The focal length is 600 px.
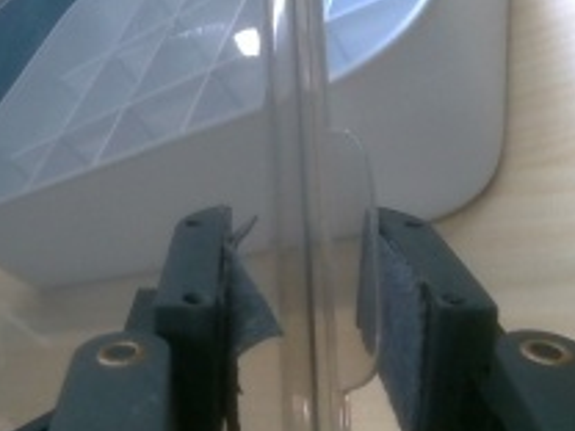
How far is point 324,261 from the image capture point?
0.288 ft

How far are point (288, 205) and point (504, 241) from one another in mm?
143

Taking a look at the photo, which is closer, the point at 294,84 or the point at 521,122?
the point at 294,84

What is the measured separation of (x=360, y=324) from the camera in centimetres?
9.6

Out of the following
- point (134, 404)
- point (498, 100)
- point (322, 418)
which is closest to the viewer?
point (134, 404)

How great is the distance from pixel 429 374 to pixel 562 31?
224mm

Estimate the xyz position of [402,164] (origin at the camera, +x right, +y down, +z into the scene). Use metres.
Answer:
(0.038, -0.017, 0.203)

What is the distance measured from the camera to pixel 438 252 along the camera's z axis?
0.088 m

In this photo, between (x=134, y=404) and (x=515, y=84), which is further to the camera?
(x=515, y=84)

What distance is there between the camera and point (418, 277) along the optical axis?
3.20 inches

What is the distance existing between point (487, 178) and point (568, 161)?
0.027m

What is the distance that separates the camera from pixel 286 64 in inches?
3.71

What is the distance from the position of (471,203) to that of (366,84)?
7.4cm

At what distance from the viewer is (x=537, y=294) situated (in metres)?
0.193

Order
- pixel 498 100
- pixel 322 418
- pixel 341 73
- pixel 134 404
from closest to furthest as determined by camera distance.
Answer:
pixel 134 404
pixel 322 418
pixel 341 73
pixel 498 100

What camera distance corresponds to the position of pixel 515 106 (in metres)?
0.245

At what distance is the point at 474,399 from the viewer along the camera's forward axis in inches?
2.99

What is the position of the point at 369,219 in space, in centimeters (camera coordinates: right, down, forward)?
(1.3, 0.1, 10.0)

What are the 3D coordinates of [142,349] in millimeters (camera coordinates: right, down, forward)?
(-17, 16, 70)

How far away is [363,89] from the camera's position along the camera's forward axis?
0.591ft

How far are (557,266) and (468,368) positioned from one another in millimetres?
134

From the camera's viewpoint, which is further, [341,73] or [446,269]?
[341,73]

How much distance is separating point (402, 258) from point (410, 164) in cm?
12.1
